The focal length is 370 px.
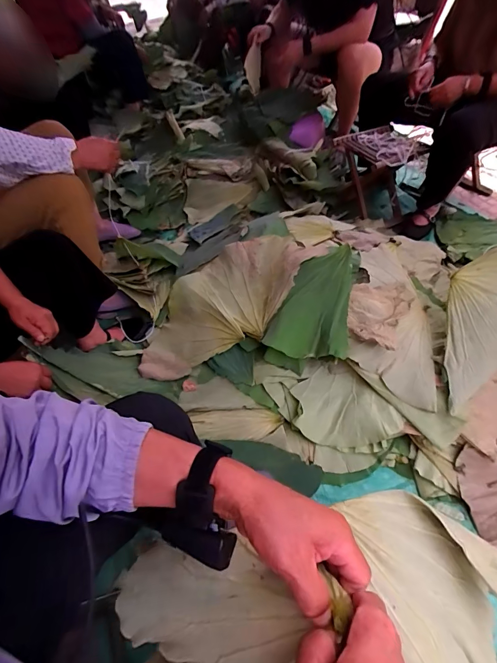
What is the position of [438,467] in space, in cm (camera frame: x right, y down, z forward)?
(44.0, 31.4, 85.3)

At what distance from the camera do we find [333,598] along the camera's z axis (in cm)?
30.3

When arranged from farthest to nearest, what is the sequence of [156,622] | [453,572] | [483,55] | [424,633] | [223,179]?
[223,179] > [483,55] > [453,572] > [424,633] > [156,622]

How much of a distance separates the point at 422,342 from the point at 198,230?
95.4 cm

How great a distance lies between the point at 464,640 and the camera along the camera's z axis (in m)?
0.514

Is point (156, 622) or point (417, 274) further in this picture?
point (417, 274)

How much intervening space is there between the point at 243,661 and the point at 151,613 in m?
0.114

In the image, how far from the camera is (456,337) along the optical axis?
2.803 feet

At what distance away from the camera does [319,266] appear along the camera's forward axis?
0.960 m

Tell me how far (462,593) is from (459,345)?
1.620 ft

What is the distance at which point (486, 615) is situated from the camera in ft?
1.915

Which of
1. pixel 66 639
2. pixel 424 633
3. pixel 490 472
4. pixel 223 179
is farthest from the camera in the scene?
pixel 223 179

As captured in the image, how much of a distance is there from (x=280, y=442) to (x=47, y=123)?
1.180 metres

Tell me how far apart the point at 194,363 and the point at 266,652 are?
2.417 ft

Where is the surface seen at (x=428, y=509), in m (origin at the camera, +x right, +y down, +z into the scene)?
(0.292, 0.288, 0.598)

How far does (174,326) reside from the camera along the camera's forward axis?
112.2cm

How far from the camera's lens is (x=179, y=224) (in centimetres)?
155.3

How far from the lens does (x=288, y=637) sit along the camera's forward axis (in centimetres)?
32.9

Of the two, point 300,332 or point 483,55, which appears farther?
point 483,55

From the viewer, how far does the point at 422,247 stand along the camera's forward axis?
1.109m

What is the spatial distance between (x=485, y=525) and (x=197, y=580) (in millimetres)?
697

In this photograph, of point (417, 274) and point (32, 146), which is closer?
point (32, 146)

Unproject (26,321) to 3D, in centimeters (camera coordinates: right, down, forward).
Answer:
(-46.2, -2.1, 76.9)
